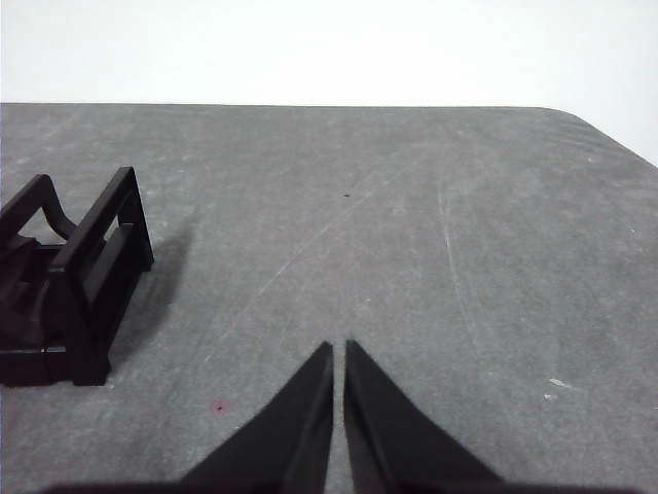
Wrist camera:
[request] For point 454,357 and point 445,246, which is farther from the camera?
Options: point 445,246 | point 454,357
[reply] point 445,246
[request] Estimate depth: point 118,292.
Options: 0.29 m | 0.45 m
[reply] 0.29 m
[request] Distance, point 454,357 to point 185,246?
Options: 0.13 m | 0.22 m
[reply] 0.22 m
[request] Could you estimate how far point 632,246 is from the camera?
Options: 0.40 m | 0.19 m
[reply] 0.40 m
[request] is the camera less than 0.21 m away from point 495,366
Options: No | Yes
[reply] No
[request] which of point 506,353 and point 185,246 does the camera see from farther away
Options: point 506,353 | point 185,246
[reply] point 185,246
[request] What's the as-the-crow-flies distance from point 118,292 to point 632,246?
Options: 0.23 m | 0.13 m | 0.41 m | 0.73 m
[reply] 0.41 m
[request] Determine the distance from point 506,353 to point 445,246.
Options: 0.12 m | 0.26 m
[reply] 0.12 m
